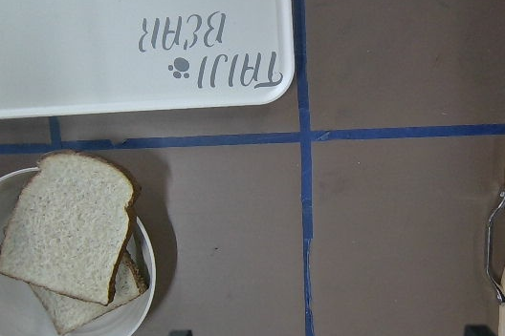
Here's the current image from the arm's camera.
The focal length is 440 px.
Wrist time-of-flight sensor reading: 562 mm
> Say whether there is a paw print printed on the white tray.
Yes
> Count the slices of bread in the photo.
Two
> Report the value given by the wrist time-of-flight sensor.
The wrist time-of-flight sensor reads 562 mm.
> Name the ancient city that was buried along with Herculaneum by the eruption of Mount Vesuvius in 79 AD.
Pompeii
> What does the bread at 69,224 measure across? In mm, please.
102 millimetres
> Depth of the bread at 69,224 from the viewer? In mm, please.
402 millimetres
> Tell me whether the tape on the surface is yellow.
No
